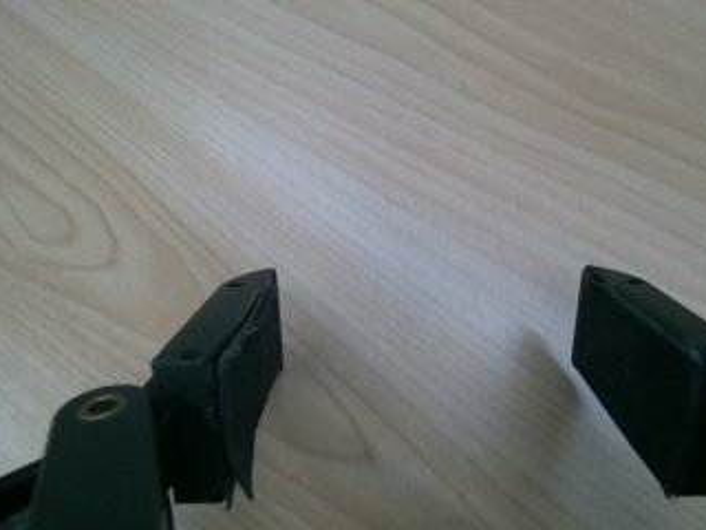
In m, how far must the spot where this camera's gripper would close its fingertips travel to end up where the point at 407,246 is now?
0.02

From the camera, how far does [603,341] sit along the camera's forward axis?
8.1 cm

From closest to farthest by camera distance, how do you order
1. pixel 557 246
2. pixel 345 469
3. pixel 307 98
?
pixel 345 469 < pixel 557 246 < pixel 307 98

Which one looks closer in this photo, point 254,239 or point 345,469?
point 345,469

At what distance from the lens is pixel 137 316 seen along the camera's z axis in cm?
11.8

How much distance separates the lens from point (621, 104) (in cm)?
14.3

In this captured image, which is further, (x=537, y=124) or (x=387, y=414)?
(x=537, y=124)

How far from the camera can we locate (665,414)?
66mm

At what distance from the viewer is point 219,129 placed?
5.55 inches

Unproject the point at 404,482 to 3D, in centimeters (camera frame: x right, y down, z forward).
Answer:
(1.1, 4.6, 10.1)

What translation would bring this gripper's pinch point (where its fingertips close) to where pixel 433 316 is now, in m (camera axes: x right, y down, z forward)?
(0.002, 0.006, 0.005)

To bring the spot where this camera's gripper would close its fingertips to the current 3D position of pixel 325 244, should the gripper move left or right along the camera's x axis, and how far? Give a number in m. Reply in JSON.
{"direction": "left", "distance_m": 0.024}

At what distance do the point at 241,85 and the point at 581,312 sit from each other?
0.382 ft

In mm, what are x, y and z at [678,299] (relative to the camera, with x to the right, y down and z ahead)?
(84, 9, 117)

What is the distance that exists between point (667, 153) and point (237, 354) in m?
0.14

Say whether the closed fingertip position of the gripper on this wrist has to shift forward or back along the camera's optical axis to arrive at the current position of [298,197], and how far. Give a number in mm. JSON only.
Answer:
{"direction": "forward", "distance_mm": 20}

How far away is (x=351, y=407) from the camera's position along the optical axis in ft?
0.35

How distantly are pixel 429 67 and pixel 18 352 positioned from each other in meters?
0.14

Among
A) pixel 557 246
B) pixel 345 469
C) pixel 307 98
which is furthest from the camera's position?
pixel 307 98

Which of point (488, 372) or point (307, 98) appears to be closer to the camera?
point (488, 372)

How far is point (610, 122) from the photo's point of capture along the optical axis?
0.14 m

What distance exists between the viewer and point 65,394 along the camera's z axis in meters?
0.11

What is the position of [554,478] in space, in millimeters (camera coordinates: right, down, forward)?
(44, 46, 100)

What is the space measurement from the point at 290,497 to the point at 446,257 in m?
0.07

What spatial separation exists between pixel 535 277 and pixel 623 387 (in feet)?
0.15

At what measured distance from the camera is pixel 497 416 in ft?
0.35

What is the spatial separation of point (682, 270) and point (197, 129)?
0.456 ft
